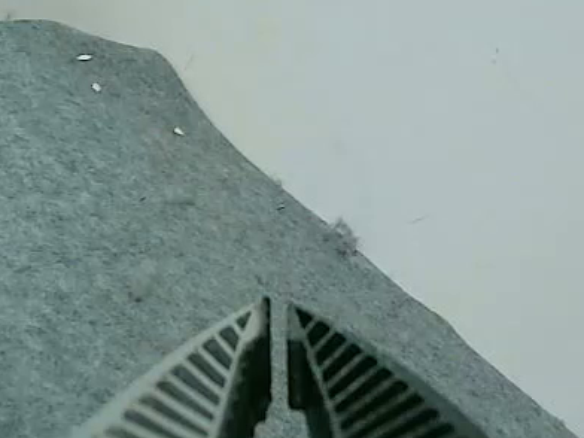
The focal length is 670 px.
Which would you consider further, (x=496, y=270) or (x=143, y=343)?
(x=496, y=270)

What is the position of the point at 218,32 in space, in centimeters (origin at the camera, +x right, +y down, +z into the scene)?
(-6.9, -17.5, 63.7)

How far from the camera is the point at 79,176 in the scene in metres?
0.399

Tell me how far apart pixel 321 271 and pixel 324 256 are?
2.2cm

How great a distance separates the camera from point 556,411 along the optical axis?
1.776 ft

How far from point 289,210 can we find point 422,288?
0.143 m

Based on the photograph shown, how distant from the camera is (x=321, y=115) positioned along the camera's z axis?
0.601 m

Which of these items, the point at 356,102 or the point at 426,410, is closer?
the point at 426,410

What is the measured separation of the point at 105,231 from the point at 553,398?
1.259 feet

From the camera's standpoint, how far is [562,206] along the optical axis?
508 millimetres

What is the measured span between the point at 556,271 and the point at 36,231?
0.381m

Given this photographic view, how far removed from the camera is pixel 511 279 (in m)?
0.540

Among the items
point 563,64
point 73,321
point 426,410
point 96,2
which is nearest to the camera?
point 426,410

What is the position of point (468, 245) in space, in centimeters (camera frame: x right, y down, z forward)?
(14.8, 2.2, 55.3)

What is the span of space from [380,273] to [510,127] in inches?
6.20

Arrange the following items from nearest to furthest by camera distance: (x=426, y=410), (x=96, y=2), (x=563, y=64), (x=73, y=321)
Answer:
(x=426, y=410) → (x=73, y=321) → (x=563, y=64) → (x=96, y=2)

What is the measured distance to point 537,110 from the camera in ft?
1.655

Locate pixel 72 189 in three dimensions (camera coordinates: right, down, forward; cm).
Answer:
(-12.1, -1.6, 38.5)

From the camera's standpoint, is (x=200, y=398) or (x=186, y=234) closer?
(x=200, y=398)

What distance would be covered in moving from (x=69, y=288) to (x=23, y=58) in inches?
7.91

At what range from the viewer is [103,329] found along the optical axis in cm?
31.6

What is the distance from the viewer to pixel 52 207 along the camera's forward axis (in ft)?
1.188

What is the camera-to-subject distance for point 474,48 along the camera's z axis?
1.707ft
